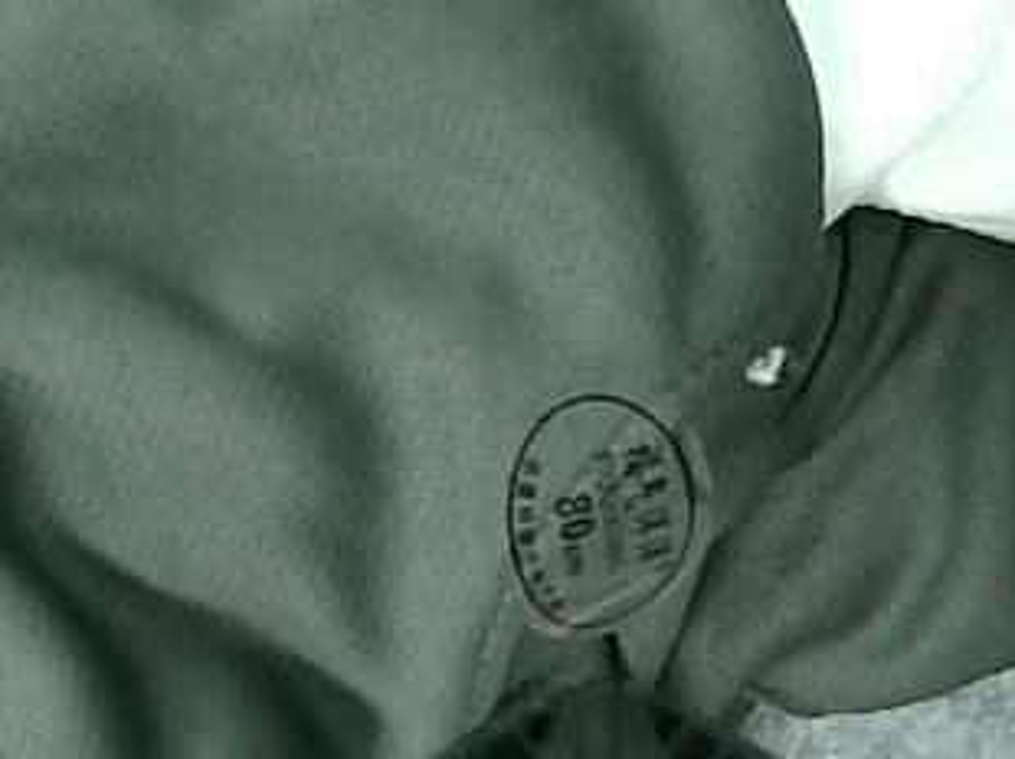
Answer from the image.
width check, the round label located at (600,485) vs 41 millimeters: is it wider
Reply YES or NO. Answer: NO
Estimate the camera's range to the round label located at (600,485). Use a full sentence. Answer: The round label located at (600,485) sits 6.4 inches from the camera.
